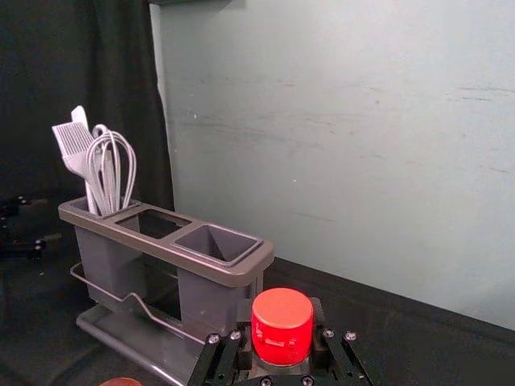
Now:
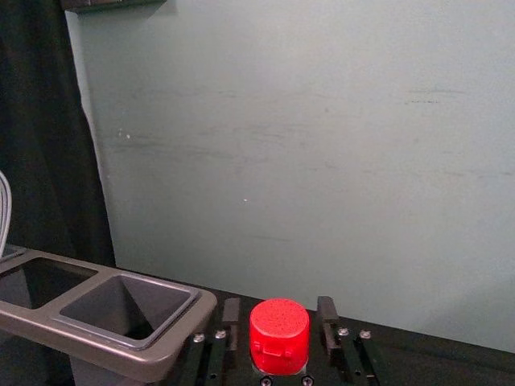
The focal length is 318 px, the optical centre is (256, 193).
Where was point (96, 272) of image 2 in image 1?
[191, 221]
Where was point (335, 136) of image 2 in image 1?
[384, 127]
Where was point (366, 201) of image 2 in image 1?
[408, 190]
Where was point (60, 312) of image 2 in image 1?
[176, 242]
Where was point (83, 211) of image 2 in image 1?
[153, 179]
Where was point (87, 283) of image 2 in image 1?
[188, 227]
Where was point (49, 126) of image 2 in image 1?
[131, 105]
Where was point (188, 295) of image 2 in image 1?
[255, 241]
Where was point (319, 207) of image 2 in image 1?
[362, 192]
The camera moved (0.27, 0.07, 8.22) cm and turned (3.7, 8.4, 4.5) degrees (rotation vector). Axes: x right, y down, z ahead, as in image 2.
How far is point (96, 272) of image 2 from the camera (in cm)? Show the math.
Match in image 1: (191, 221)
Lens distortion: small
Without the rotation = (191, 221) rotated by (-3.7, -8.4, -4.5) degrees = (143, 251)
Parallax in x = 143 - 96 = 47 px
Pixels from centre = 143 - 256 = -113 px
Depth = (focal length × move right - pixels from centre × move ahead) / parallax = (318 × 0.27 - (-113) × 8.22) / 47 = (85.86 - (-928.86)) / 47 = 1014.72 / 47 = 21.6 cm
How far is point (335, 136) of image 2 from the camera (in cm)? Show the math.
Match in image 1: (384, 127)
Lens distortion: small
Without the rotation = (384, 127) rotated by (-3.7, -8.4, -4.5) degrees = (327, 143)
Parallax in x = 327 - 335 = -8 px, too small to triangulate
Depth ≈ 63.6 cm
